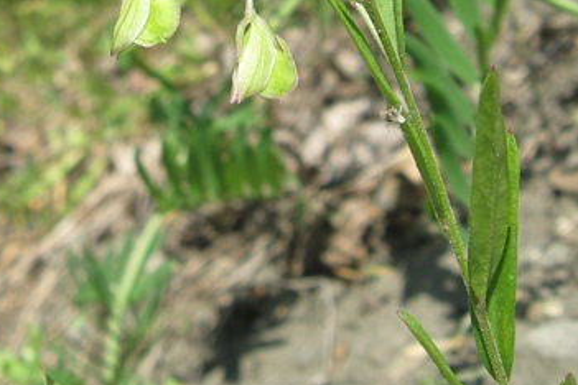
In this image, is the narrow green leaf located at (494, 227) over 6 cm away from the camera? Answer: yes
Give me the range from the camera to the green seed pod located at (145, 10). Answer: 11 cm
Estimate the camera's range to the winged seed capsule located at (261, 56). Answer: 11 cm
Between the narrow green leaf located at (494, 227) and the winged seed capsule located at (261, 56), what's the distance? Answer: 2 cm
